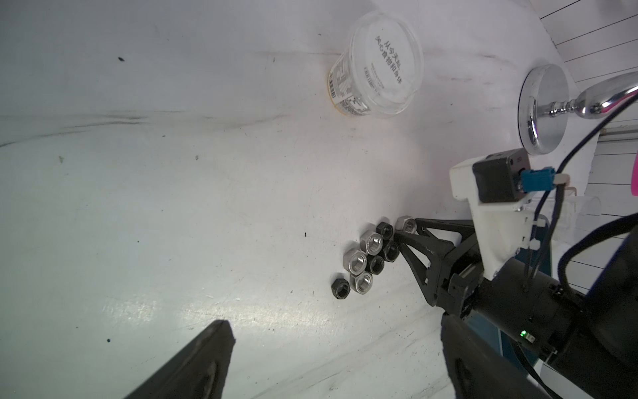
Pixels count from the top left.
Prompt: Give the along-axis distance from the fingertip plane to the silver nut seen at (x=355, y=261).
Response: Approx. 133 millimetres.

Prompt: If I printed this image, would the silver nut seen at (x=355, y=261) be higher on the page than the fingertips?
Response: Yes.

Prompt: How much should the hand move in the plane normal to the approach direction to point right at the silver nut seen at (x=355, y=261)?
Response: Right by 29 millimetres, down by 82 millimetres.

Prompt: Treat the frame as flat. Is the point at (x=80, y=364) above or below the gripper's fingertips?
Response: Below.

